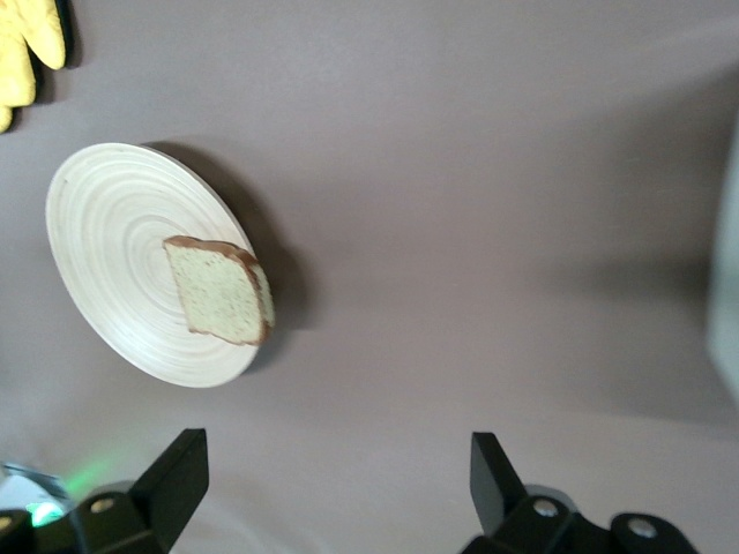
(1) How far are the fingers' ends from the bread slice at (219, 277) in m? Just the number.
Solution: 0.325
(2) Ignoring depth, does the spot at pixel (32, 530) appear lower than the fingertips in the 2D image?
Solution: yes
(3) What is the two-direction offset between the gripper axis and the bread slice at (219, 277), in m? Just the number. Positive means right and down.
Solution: [-0.140, -0.028]
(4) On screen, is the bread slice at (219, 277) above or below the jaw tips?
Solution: above
